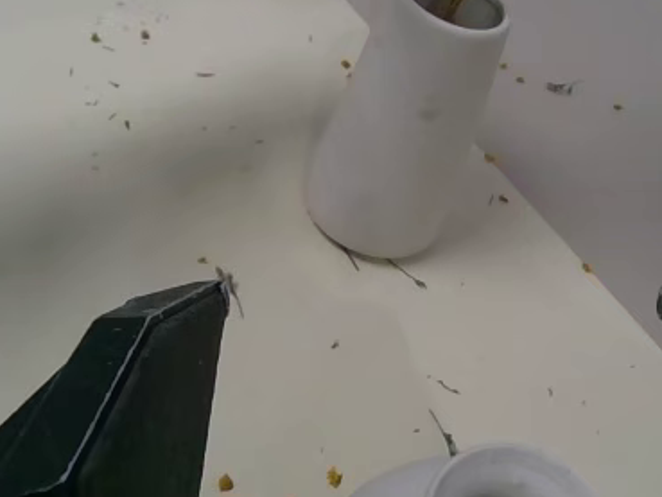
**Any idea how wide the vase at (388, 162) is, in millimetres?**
64

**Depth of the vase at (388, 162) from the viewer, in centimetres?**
33.9

